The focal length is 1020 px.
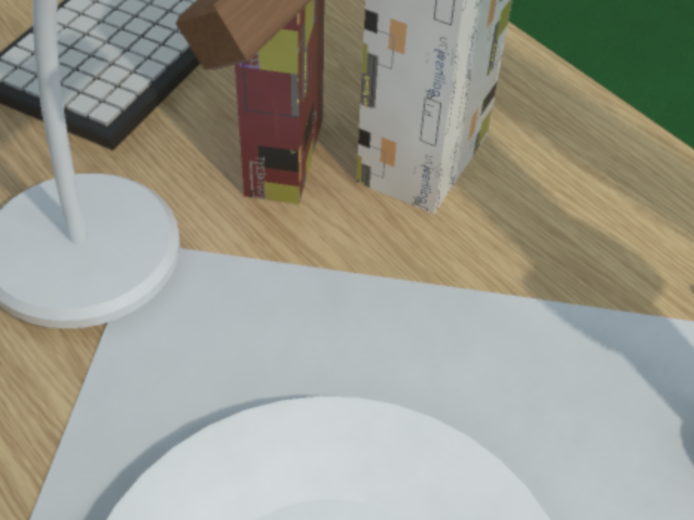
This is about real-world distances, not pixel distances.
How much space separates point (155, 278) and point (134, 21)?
26.5cm

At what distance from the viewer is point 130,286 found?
0.631 m

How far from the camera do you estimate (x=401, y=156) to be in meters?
0.681

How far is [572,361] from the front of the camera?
2.050ft

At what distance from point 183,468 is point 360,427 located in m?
0.099

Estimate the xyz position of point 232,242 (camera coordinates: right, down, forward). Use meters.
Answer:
(-0.077, -0.011, 0.683)

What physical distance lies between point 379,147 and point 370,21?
99mm

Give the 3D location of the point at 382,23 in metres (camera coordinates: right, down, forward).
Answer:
(0.021, -0.142, 0.610)

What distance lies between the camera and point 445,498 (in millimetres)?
551

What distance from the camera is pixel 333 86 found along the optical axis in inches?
31.09

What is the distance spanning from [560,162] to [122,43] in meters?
0.346

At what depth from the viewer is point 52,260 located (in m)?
0.642

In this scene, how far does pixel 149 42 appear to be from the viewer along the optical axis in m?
0.791

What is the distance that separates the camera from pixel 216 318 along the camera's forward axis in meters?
0.639
